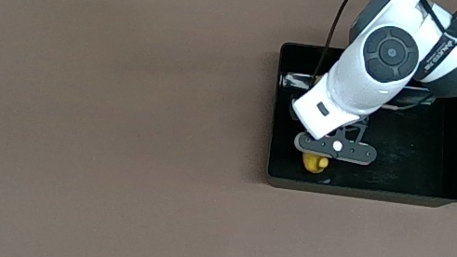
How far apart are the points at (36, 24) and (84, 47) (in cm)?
10.7
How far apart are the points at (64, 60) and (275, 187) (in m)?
0.46
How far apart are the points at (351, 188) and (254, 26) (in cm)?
36.0
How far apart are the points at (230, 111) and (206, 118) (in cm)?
4.7
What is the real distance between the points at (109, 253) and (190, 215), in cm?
15.1
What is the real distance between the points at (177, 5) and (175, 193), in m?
0.37
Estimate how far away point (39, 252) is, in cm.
103.4
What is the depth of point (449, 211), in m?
1.05
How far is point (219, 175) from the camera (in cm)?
107.9
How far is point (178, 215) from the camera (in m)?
1.05
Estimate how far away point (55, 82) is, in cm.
113.7
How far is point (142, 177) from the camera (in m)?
1.08
